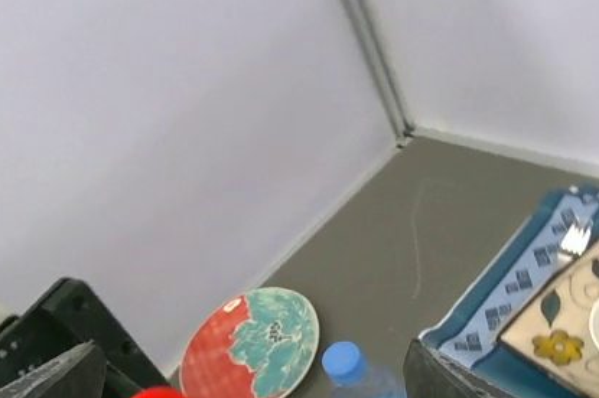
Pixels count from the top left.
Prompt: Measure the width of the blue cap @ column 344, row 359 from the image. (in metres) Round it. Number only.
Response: 0.03

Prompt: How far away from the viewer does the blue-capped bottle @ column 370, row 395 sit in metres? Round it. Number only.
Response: 0.47

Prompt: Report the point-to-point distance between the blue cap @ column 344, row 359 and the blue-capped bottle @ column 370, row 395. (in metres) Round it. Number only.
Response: 0.05

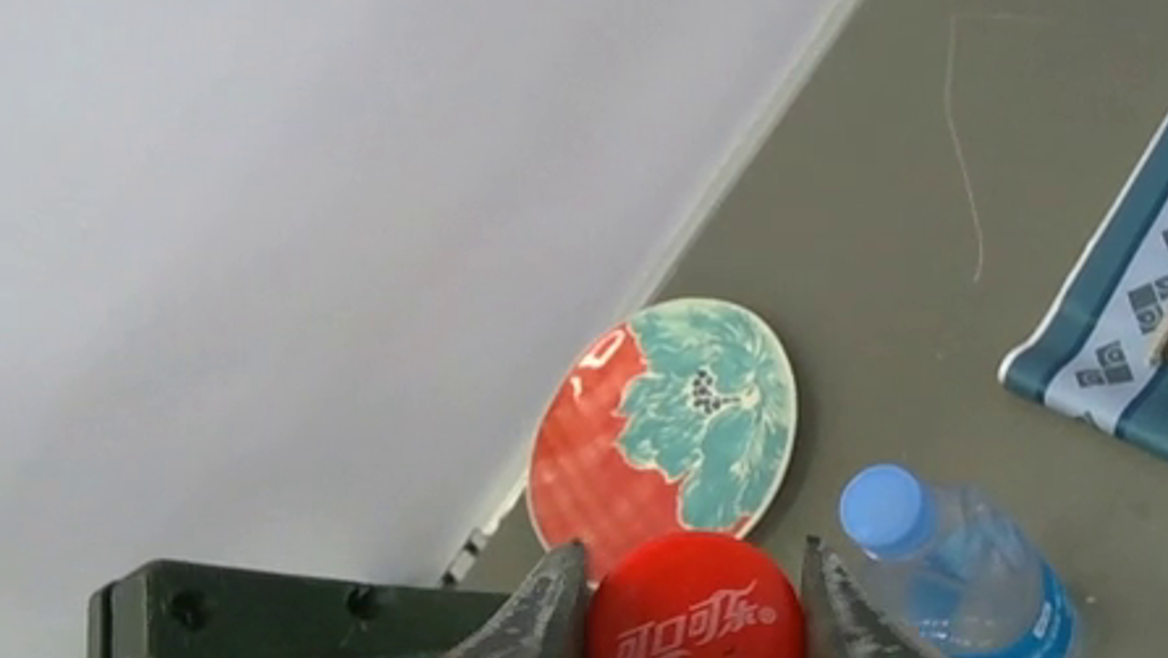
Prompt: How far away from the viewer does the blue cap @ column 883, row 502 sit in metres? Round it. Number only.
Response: 0.38

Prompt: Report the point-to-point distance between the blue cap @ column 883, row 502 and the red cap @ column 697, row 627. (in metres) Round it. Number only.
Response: 0.26

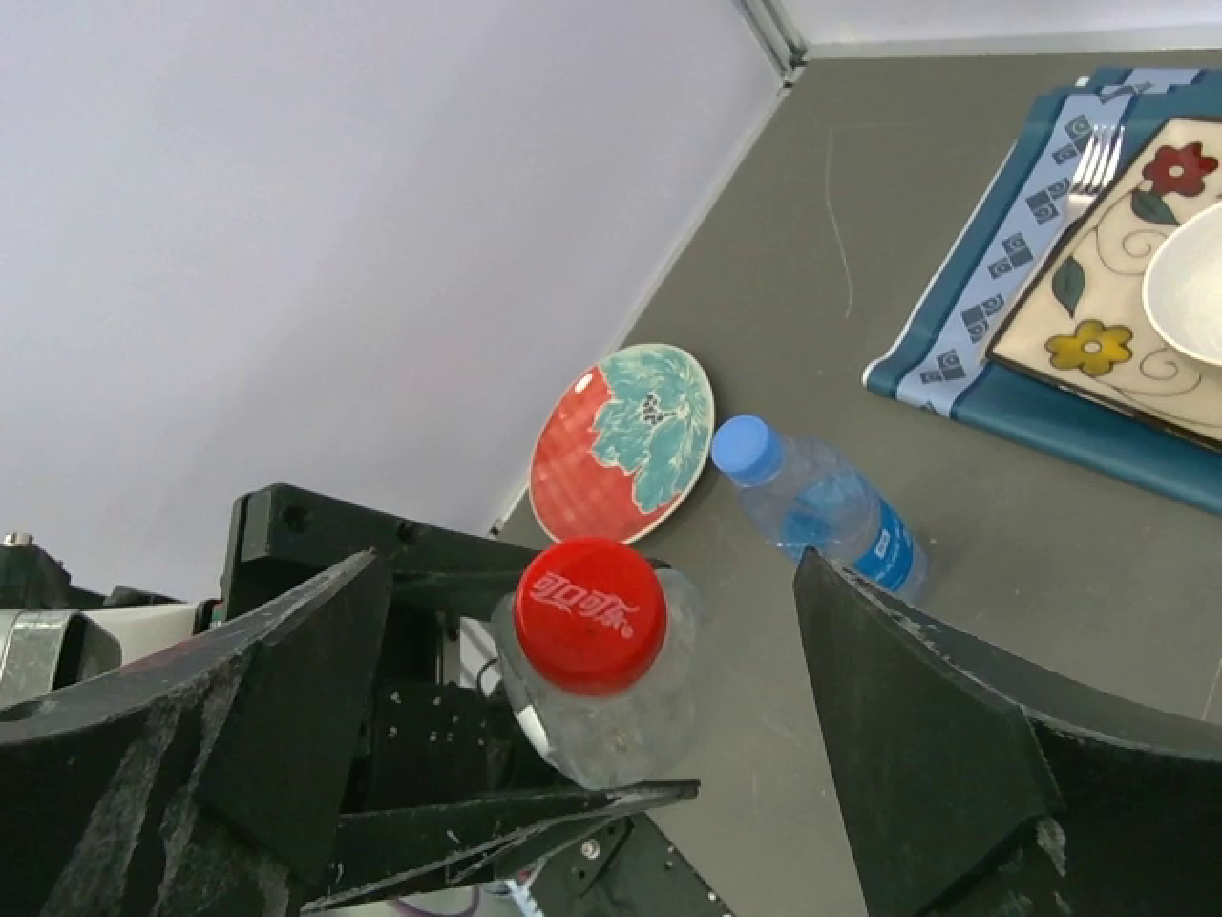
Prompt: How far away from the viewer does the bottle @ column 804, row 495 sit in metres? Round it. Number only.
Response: 0.40

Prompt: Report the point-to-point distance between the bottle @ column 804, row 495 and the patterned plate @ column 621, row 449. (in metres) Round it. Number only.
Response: 0.35

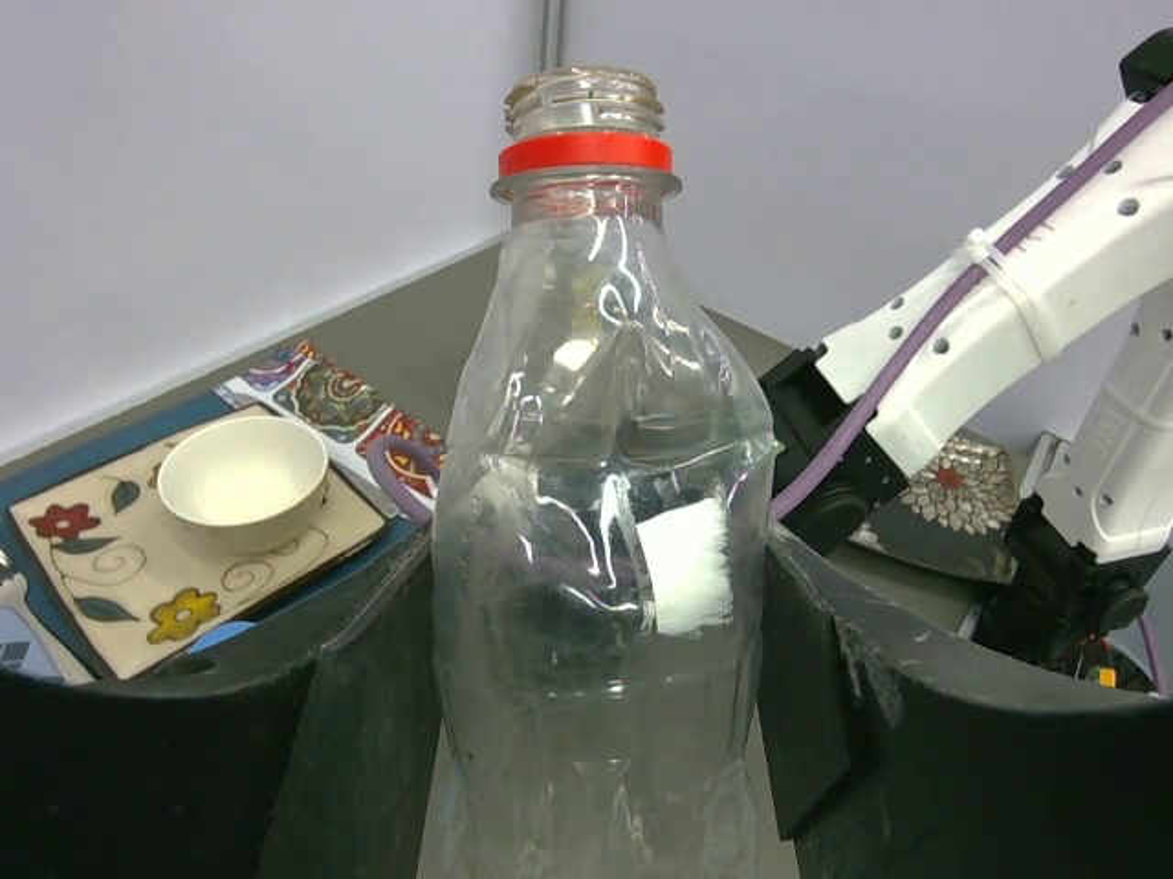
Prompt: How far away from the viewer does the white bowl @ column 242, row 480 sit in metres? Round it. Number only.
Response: 0.56

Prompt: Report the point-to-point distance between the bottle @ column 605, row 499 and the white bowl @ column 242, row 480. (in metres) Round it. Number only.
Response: 0.54

